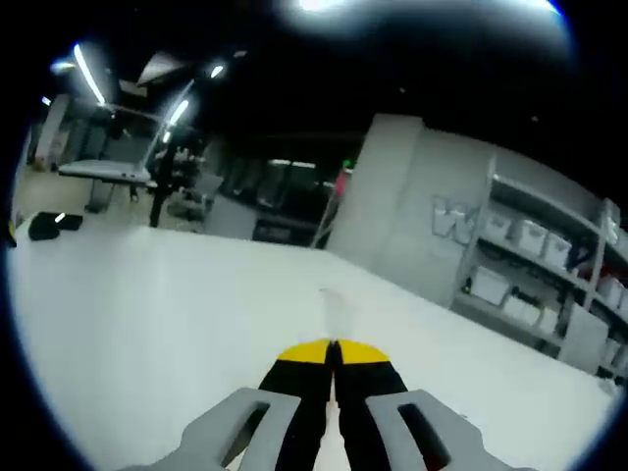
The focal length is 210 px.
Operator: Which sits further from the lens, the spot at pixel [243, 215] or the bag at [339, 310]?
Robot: The spot at pixel [243, 215]
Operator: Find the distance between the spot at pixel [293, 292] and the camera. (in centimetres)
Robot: 40.8 cm
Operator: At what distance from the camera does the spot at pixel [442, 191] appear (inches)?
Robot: 80.8 in
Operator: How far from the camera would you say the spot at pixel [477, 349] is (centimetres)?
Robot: 35.0 cm
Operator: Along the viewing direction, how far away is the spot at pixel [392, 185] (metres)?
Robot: 2.334 m
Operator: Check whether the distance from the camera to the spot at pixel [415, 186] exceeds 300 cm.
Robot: No
